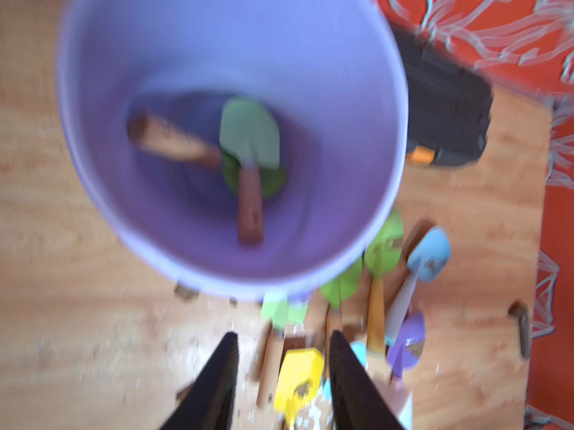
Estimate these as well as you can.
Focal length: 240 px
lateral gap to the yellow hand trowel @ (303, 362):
33 millimeters right
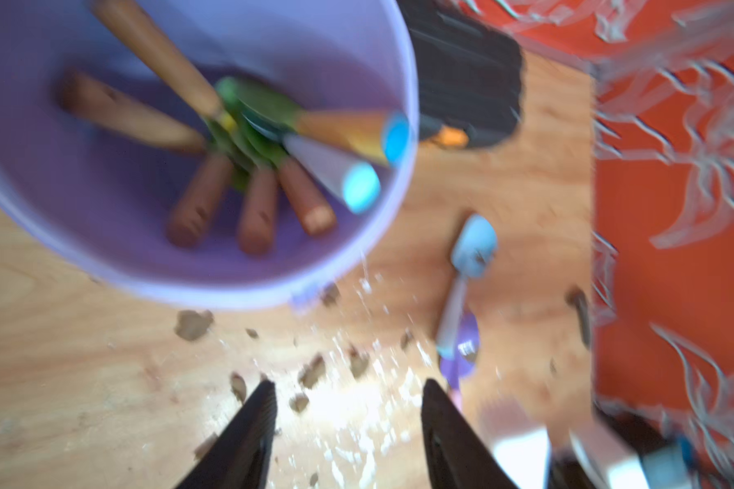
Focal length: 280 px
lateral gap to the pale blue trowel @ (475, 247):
207 millimeters right
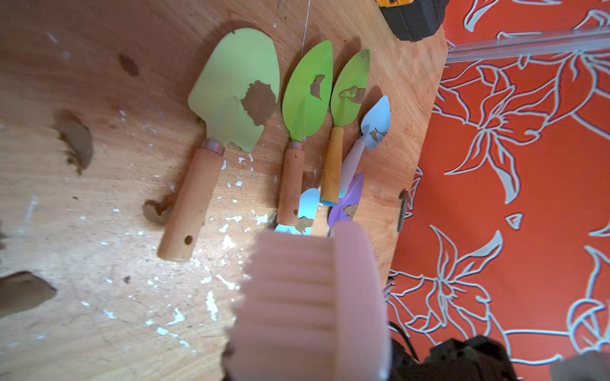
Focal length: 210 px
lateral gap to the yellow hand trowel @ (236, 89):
64 millimeters left
